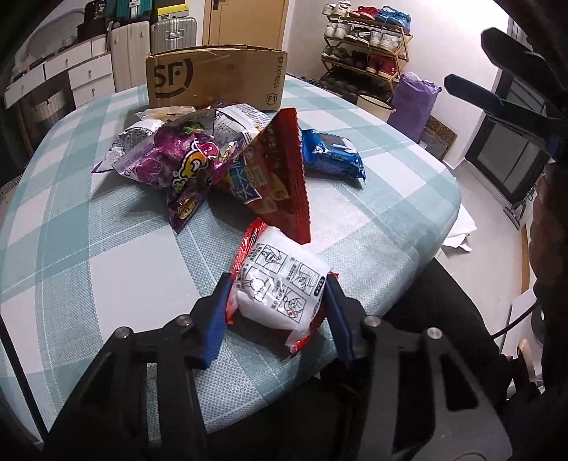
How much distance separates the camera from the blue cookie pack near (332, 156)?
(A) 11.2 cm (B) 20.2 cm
B

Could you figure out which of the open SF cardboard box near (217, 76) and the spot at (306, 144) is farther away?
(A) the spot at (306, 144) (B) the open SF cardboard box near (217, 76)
B

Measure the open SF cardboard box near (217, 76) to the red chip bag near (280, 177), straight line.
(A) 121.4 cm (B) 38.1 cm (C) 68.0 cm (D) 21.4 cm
D

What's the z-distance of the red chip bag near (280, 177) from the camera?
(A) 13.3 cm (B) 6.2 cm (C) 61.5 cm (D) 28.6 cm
A

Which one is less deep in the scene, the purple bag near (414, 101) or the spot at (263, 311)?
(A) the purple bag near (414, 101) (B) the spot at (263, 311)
B

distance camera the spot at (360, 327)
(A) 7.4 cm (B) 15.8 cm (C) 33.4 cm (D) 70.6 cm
A

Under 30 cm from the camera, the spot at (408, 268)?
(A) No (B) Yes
B

